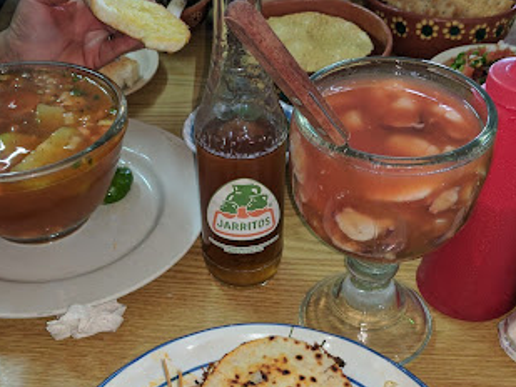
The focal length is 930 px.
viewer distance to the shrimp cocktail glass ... 21.0 inches.
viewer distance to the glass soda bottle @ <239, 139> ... 24.3 inches.
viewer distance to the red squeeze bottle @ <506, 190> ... 22.9 inches.
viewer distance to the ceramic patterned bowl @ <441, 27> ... 33.0 inches.
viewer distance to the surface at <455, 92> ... 22.9 inches.
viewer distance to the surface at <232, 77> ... 24.9 inches.
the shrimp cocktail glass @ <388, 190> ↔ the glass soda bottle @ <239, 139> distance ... 5.1 inches.
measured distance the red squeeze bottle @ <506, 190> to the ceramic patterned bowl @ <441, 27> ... 12.1 inches.
